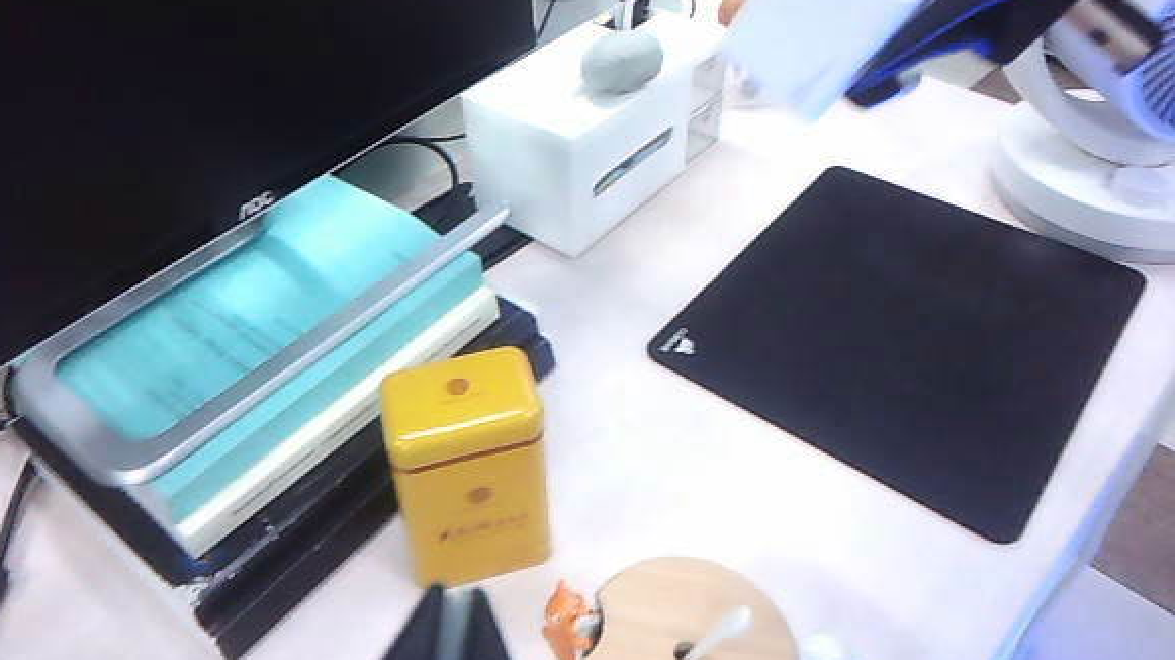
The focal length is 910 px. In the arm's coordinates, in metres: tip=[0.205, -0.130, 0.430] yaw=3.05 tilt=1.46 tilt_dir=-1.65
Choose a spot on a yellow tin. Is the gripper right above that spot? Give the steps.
Yellow tin: pixel (470, 468)
Spot straight below the gripper: below the image
Error right in the image ≈ -0.065 m
Error up in the image ≈ 0.273 m
Image right, in the arm's axes = (cos(yaw), sin(yaw)) = (cos(3.05), sin(3.05)) = (-0.996, 0.091)
Image up, in the arm's axes = (-sin(yaw), cos(yaw)) = (-0.091, -0.996)
Move = error right × image right + error up × image up = -0.065 × (-0.996, 0.091) + 0.273 × (-0.091, -0.996) = (0.040, -0.278) m
Goal = tip + move = (0.205, -0.130) + (0.040, -0.278) = (0.245, -0.408) m
Length of the move = √(0.040² + (-0.278)²) = 0.281 m
Lined up (within 0.02 m)? 0.281 ≥ 0.02, so no
